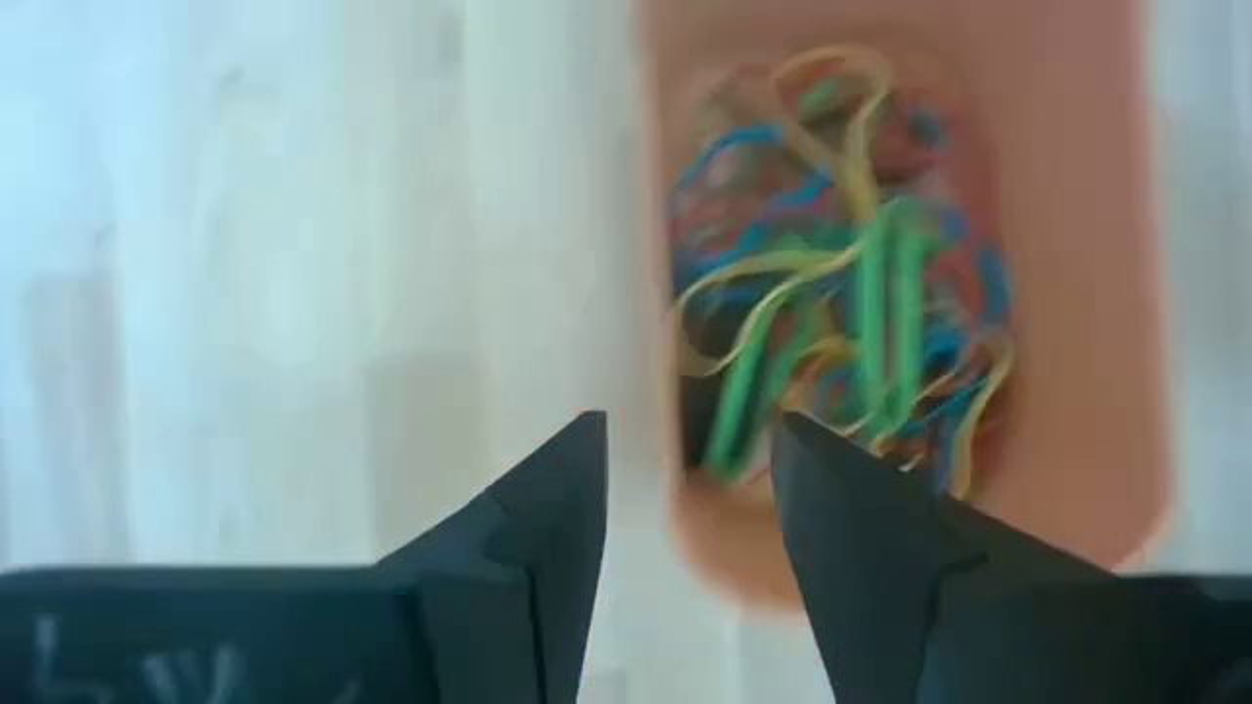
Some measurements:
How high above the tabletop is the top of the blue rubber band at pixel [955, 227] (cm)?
2.6
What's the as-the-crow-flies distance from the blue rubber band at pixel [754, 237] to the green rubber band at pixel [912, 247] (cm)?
5.7
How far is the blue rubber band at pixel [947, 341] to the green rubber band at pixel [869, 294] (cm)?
3.3
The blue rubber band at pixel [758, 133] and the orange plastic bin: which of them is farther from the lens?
blue rubber band
